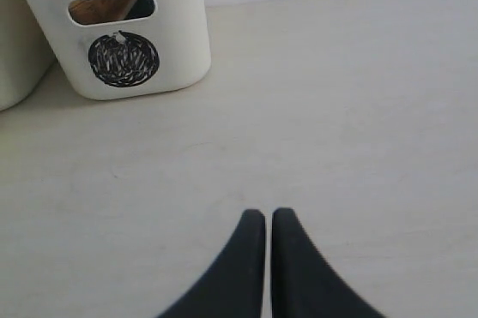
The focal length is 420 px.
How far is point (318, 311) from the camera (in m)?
0.07
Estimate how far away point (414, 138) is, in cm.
38.7
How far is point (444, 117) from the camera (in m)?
0.41
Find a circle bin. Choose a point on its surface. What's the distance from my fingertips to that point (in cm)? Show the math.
Where the fingertips would meet: pixel (271, 237), depth ≈ 12.0 cm
Circle bin: pixel (179, 33), depth ≈ 43.0 cm
Forward = object depth − fingertip depth = 43.0 − 12.0 = 31.0 cm
Right of the fingertips ≈ -9.4 cm
Down from the fingertips ≈ -12.6 cm
Straight-line distance = √(forward² + right² + down²) = √(31.0² + (-9.4)² + (-12.6)²) = 34.8 cm
